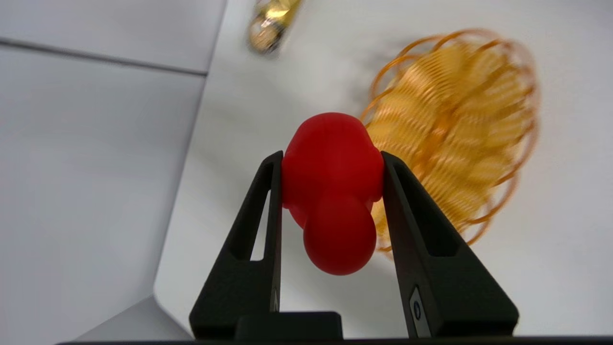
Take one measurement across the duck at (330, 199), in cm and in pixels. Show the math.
Real span ≈ 5.5 cm
Edge pixels: (325, 272), (336, 113)
Apparent span = √((336 − 325)² + (272 − 113)²) = 159 px
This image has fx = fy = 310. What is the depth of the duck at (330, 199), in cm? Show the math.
Depth = focal length × real span / apparent span = 310 × 5.5 / 159 = 10.7 cm
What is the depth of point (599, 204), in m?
0.235
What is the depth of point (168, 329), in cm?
47.6
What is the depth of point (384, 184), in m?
0.110
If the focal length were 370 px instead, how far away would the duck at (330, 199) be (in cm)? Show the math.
Depth = focal length × real span / apparent span = 370 × 5.5 / 159 = 12.8 cm
